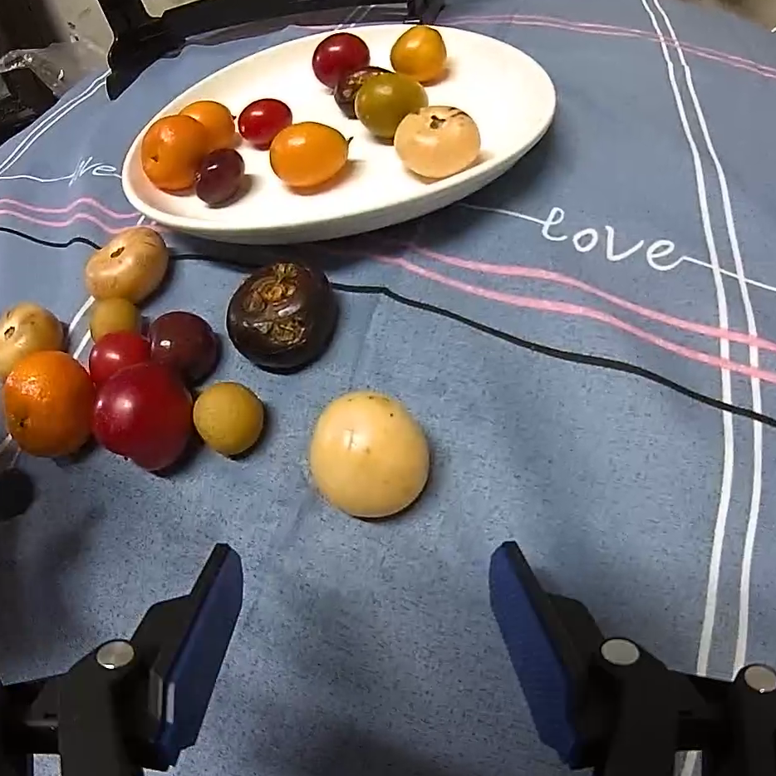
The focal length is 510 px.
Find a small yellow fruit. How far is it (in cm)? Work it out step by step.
Location: (230, 415)
Edges: (202, 392), (255, 444)
Apparent span = √((255 - 202)² + (444 - 392)²) = 74 px
Physical span ≈ 2.7 cm
Depth = focal length · physical span / apparent span = 510 · 2.7 / 74 = 18.6 cm
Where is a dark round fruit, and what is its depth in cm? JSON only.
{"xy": [220, 171], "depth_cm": 23.4}
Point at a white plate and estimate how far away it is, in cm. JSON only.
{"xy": [493, 81], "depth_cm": 26.0}
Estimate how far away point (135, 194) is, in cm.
23.0
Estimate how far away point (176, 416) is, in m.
0.174
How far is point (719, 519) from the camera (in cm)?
13.9
